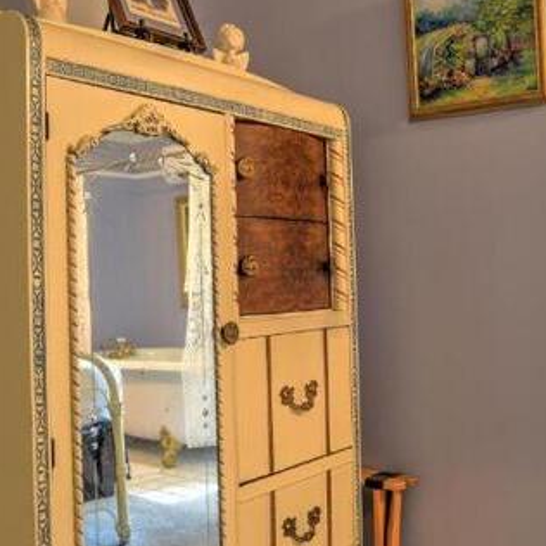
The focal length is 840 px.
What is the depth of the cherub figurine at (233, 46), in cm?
187.2
